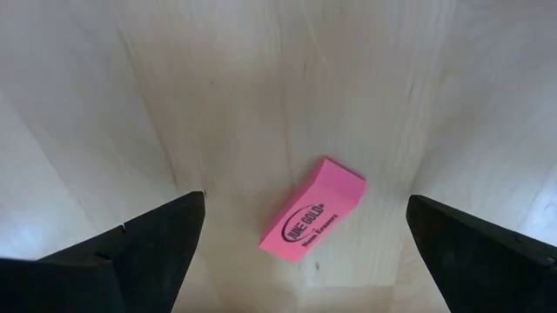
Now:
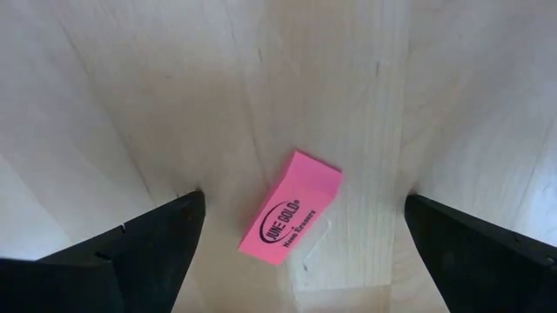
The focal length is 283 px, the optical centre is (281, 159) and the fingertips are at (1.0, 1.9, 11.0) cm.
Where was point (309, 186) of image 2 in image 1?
[335, 191]
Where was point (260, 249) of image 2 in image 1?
[280, 247]
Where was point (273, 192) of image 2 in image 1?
[301, 196]
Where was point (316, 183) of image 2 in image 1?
[341, 190]
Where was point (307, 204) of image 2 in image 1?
[331, 208]
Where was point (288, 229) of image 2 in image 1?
[309, 230]
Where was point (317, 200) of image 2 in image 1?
[340, 205]
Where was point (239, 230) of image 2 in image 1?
[262, 229]
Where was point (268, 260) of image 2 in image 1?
[285, 258]
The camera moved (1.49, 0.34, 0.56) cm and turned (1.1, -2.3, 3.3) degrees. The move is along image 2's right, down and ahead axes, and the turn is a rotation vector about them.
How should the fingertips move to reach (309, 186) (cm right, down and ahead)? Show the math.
Match in image 1: (335, 191)
Lens distortion: small
With the camera's turn undone = (335, 191) rotated by (-1.1, 2.3, -3.3) degrees = (349, 193)
Disparity in x = 349 - 309 = 40 px
Pixels from centre = 349 - 281 = 68 px
Depth = (focal length × move right - pixels from centre × move ahead) / disparity = (283 × 1.49 - 68 × 0.56) / 40 = (421.67 - 38.08) / 40 = 383.59 / 40 = 9.6 cm
Right of the camera = (x - centre x) × depth / focal length = (309 - 281) × 9.6 / 283 = 0.9 cm
Down from the camera = (y - centre y) × depth / focal length = (186 - 159) × 9.6 / 283 = 0.9 cm
Offset = (right, down, depth) - fingertips = (0.9, 0.9, 9.6) - (1.0, 1.9, 11.0) = (-0.1, -1.0, -1.4) cm
If I closed now, would that point be between the fingertips? maybe
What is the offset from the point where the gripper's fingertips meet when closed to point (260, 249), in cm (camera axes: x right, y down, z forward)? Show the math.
Match in image 1: (280, 247)
Lens distortion: small
With the camera's turn undone = (280, 247) rotated by (-1.1, 2.3, -3.3) degrees = (297, 253)
Disparity in x = 297 - 260 = 37 px
Pixels from centre = 297 - 281 = 16 px
Depth = (focal length × move right - pixels from centre × move ahead) / disparity = (283 × 1.49 - 16 × 0.56) / 37 = (421.67 - 8.96) / 37 = 412.71 / 37 = 11.2 cm
Right of the camera = (x - centre x) × depth / focal length = (260 - 281) × 11.2 / 283 = -0.8 cm
Down from the camera = (y - centre y) × depth / focal length = (249 - 159) × 11.2 / 283 = 3.6 cm
Offset = (right, down, depth) - fingertips = (-0.8, 3.6, 11.2) - (1.0, 1.9, 11.0) = (-1.8, 1.7, 0.2) cm
If I closed now, would that point be between the fingertips? maybe
